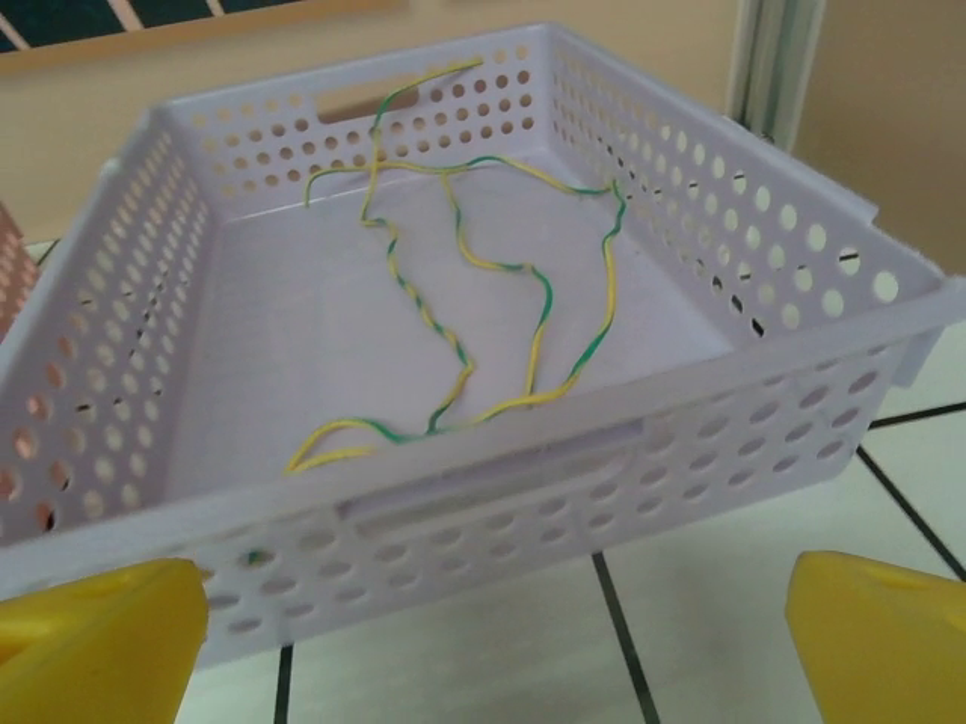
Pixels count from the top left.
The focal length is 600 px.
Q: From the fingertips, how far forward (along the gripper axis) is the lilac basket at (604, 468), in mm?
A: about 58 millimeters
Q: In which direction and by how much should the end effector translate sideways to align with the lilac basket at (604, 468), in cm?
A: 2.9 centimeters to the right
